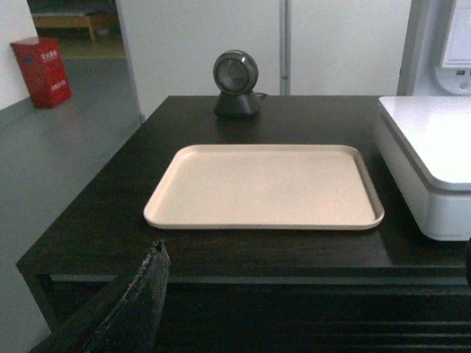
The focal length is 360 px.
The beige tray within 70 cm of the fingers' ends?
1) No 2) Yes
2) Yes
